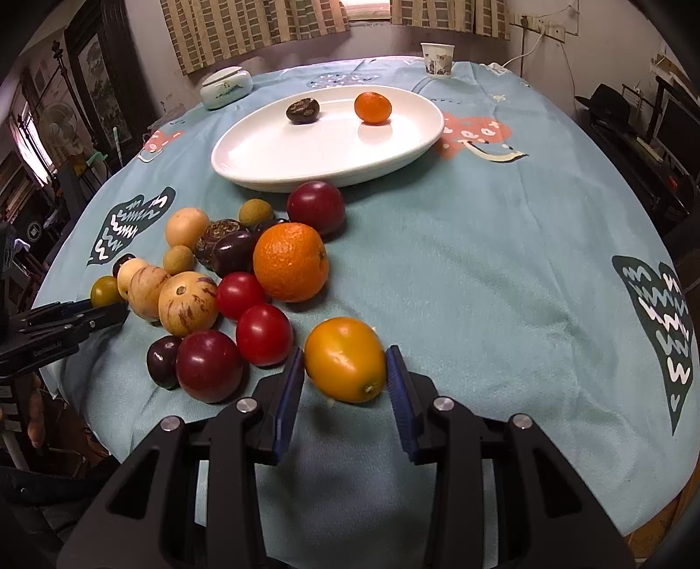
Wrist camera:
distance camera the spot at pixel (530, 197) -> 18.7 cm.
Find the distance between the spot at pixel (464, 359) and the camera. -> Maybe 12.7 cm.
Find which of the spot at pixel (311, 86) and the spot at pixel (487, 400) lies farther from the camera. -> The spot at pixel (311, 86) is deeper.
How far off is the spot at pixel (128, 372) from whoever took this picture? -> 14.5 cm.
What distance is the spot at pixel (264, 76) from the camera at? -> The spot at pixel (264, 76) sits about 60.0 cm away.
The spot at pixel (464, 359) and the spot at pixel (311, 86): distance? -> About 58.1 cm, straight-line.
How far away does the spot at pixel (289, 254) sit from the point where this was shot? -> I'd estimate 13.6 cm.
